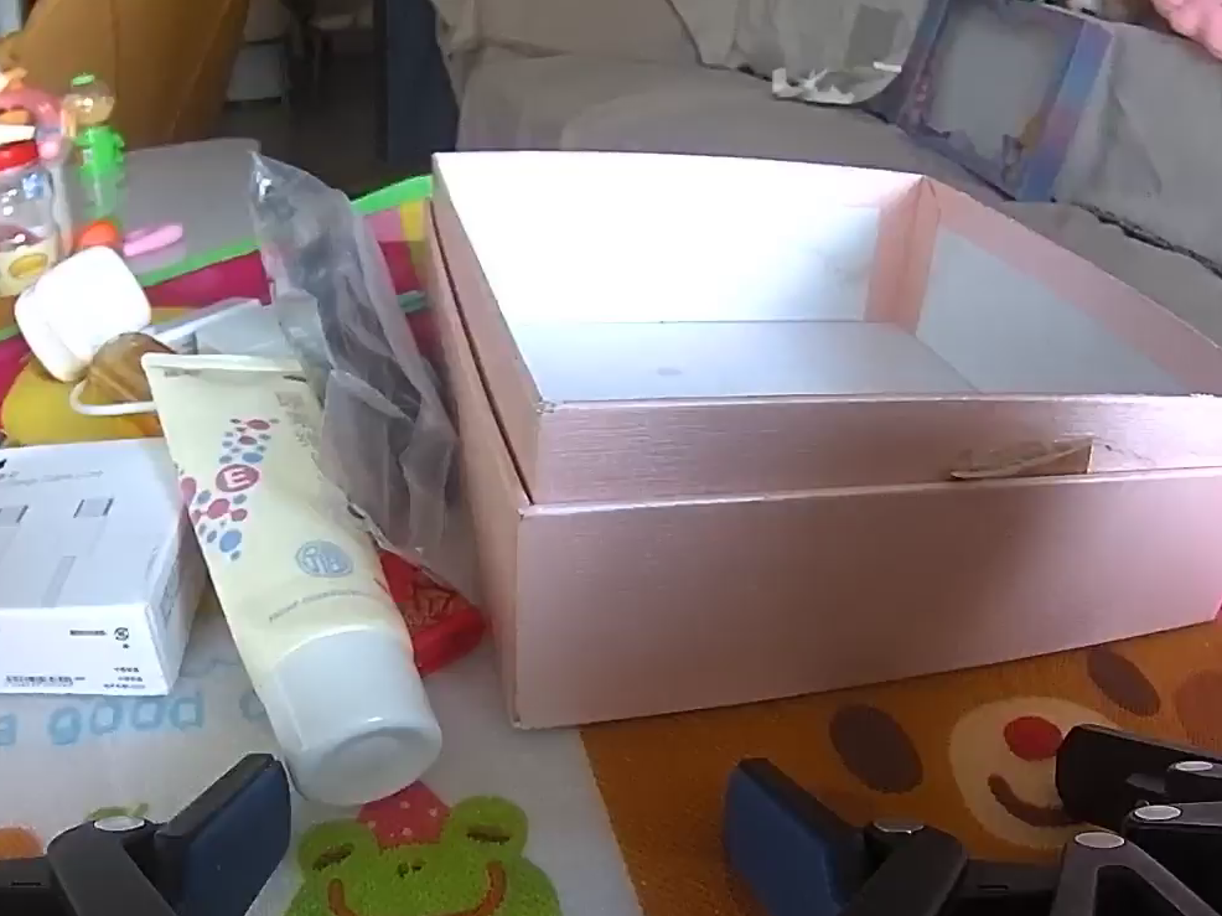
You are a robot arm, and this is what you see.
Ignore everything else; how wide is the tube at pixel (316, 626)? 31 millimeters
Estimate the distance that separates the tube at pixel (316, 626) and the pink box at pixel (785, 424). 87 millimeters
